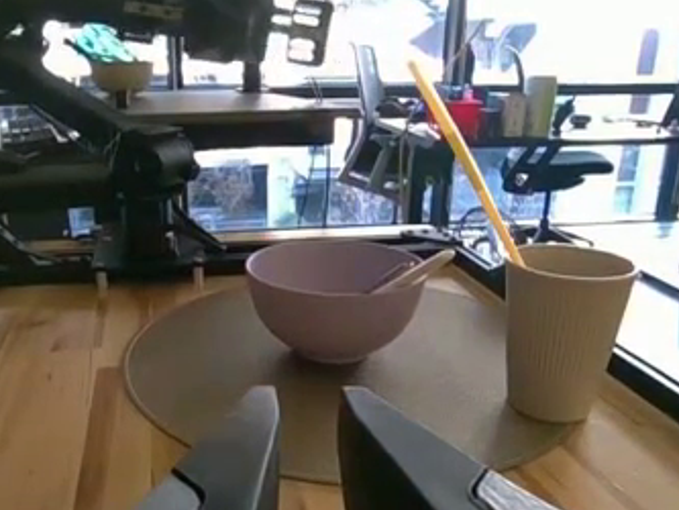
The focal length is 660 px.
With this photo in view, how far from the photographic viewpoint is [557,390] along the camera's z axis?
0.461m

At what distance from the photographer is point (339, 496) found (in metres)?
0.366

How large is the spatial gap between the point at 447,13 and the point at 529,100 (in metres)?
1.344

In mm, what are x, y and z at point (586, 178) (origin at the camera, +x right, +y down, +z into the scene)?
(1143, -352, 3308)

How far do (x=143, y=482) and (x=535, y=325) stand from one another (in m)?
0.273

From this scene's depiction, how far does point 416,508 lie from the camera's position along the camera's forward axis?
2.71 inches

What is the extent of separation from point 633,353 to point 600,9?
3.691 m

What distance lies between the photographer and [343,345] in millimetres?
506

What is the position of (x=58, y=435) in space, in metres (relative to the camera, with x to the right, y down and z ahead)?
(-0.184, 0.118, 0.406)

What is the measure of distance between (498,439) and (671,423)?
126 millimetres

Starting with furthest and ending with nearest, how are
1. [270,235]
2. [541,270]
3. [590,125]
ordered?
[590,125]
[270,235]
[541,270]

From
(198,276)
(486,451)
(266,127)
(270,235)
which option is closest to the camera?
(486,451)

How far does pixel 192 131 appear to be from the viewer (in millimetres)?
1096

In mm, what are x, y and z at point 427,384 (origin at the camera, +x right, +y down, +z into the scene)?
(65, 99, 507)

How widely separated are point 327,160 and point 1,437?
3.125 meters

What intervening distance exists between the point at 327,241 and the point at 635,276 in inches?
9.94

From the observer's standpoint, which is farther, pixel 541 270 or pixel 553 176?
pixel 553 176

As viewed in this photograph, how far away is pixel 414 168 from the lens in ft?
9.384

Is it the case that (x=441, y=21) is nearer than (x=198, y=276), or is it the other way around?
(x=198, y=276)

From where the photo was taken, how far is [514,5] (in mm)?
3693

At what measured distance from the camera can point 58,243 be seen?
0.753m

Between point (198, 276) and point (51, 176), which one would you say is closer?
point (198, 276)

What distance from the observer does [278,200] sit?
347.3 cm
